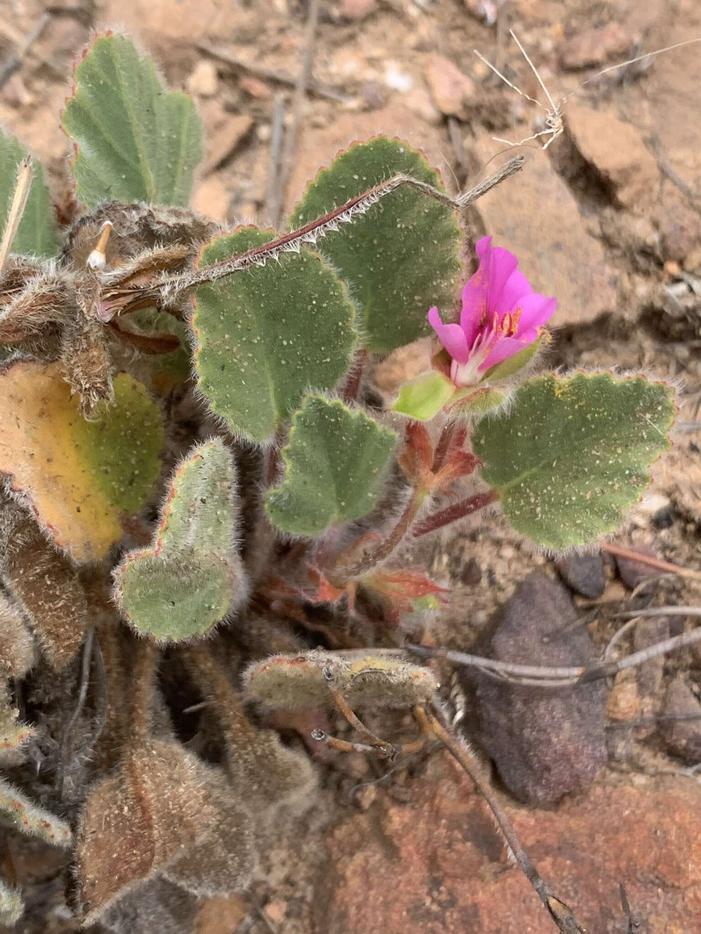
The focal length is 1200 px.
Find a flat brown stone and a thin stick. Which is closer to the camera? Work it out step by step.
Flat brown stone: at (613, 153), depth ≈ 23.3 cm
Thin stick: at (296, 238), depth ≈ 16.5 cm
Depths: 16.5 < 23.3
Answer: thin stick
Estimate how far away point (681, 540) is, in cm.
21.2
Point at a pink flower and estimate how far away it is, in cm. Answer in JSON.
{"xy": [492, 317], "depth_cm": 16.7}
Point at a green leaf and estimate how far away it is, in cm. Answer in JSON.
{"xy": [387, 241], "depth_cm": 18.2}
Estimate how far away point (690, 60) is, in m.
0.248
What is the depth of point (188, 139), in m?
0.206
